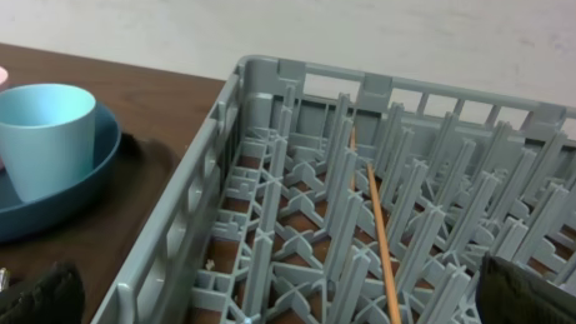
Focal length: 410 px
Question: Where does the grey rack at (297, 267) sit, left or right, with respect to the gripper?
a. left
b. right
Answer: b. right

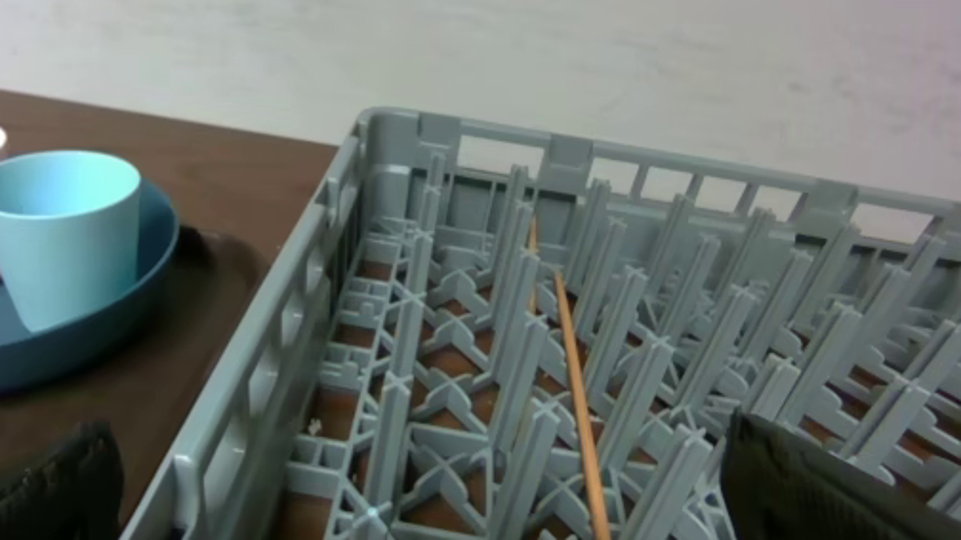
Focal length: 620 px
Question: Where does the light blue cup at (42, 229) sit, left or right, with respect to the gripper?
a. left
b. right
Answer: a. left

